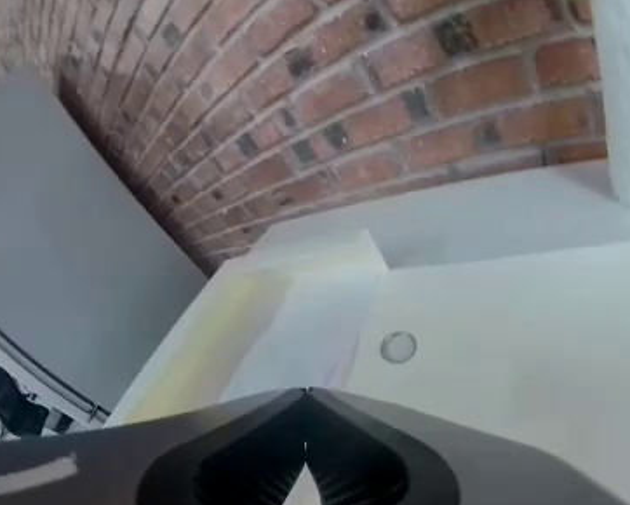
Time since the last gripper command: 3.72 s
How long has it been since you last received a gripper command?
3.72 seconds
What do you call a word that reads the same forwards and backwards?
A word that reads the same in both directions is called a palindrome.
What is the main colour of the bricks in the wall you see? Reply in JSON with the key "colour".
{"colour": "red"}
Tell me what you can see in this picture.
A dark gripper points towards a pale surface with a small round object on it, with a brick wall behind and a grey panel to the left.
depth of the spot at (298, 326)
Approximately 27.3 centimeters.
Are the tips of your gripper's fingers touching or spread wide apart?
The tips of the fingers are touching.
Estimate the camera's range to the spot at (397, 349).
Somewhere near 19.5 centimeters.
